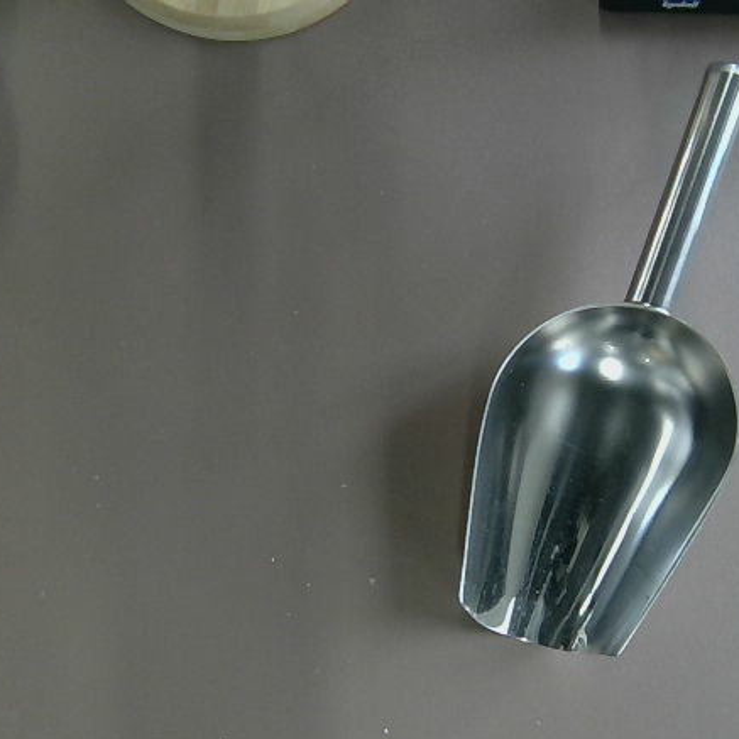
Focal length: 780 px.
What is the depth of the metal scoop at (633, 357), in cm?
30.4
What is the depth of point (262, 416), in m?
0.340
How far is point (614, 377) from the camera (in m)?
0.320
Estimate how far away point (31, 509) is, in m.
0.336
